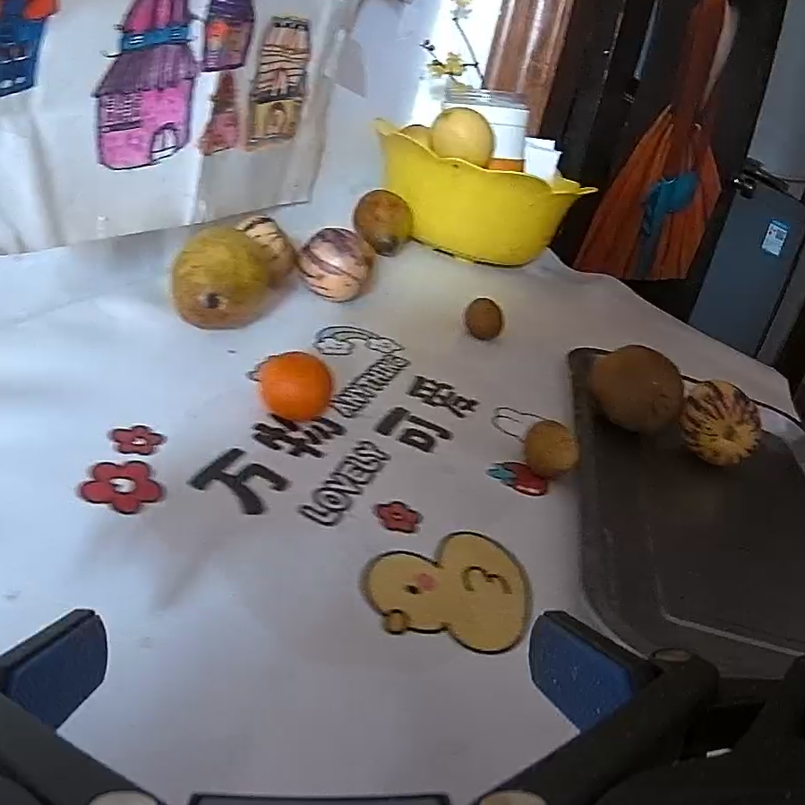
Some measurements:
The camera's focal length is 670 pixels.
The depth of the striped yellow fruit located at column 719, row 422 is 331 mm.
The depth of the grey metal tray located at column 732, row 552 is 281 mm.
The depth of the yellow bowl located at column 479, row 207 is 528 mm.
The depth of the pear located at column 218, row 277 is 323 mm.
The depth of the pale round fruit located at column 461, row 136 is 486 mm.
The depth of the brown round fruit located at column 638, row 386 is 345 mm.
